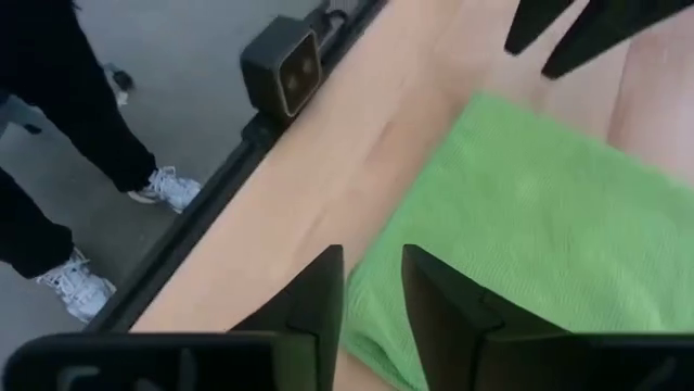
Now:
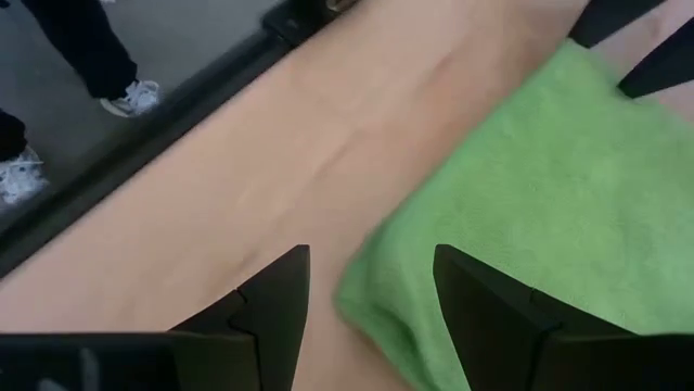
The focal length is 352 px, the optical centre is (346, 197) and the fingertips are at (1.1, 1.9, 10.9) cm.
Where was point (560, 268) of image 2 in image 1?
[498, 274]
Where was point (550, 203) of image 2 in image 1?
[483, 224]
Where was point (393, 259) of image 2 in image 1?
[362, 296]
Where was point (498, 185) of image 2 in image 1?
[442, 214]
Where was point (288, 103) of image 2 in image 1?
[273, 193]
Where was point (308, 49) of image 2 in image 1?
[278, 148]
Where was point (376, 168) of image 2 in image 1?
[346, 227]
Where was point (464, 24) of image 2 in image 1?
[397, 92]
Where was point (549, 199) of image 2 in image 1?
[482, 221]
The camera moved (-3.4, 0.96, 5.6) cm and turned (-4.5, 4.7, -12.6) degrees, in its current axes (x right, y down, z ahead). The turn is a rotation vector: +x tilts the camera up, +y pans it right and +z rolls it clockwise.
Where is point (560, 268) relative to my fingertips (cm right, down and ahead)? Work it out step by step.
In image 1: (498, 274)
Lens distortion: small
Without the rotation = (498, 274) rotated by (4.5, -4.7, 12.6) degrees = (447, 271)
Parallax in x = 447 - 560 = -113 px
Pixels from centre = 447 - 346 = 101 px
Depth = (focal length × move right - pixels from centre × move ahead) / parallax = (352 × (-3.4) - 101 × 5.6) / (-113) = (-1196.8 - 565.6) / (-113) = -1762.4 / (-113) = 15.6 cm
Right of the camera = (x - centre x) × depth / focal length = (560 - 346) × 15.6 / 352 = 9.5 cm
Down from the camera = (y - centre y) × depth / focal length = (268 - 197) × 15.6 / 352 = 3.1 cm
Offset = (right, down, depth) - fingertips = (9.5, 3.1, 15.6) - (1.1, 1.9, 10.9) = (8.4, 1.2, 4.7) cm
Between the fingers? no
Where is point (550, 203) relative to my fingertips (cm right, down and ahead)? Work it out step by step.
In image 1: (483, 224)
Lens distortion: small
Without the rotation = (483, 224) rotated by (4.5, -4.7, 12.6) degrees = (444, 221)
Parallax in x = 444 - 550 = -106 px
Pixels from centre = 444 - 346 = 98 px
Depth = (focal length × move right - pixels from centre × move ahead) / parallax = (352 × (-3.4) - 98 × 5.6) / (-106) = (-1196.8 - 548.8) / (-106) = -1745.6 / (-106) = 16.5 cm
Right of the camera = (x - centre x) × depth / focal length = (550 - 346) × 16.5 / 352 = 9.6 cm
Down from the camera = (y - centre y) × depth / focal length = (203 - 197) × 16.5 / 352 = 0.3 cm
Offset = (right, down, depth) - fingertips = (9.6, 0.3, 16.5) - (1.1, 1.9, 10.9) = (8.5, -1.6, 5.6) cm
Between the fingers? no
